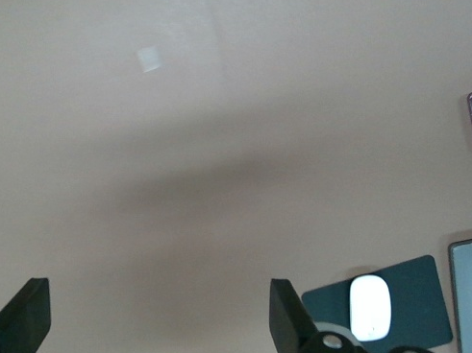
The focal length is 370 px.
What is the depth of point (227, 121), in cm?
51.9
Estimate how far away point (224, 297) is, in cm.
58.0
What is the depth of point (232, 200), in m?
0.544
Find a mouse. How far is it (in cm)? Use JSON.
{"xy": [369, 294], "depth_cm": 55.7}
